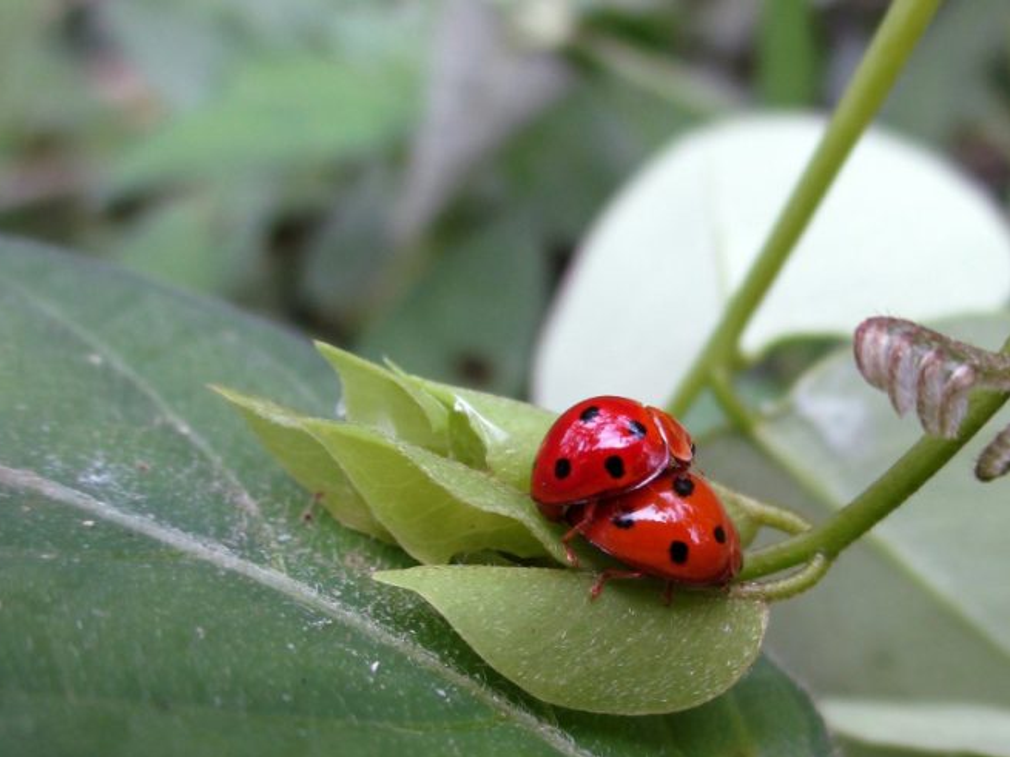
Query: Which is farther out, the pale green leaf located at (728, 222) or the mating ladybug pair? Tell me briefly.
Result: Farther: the pale green leaf
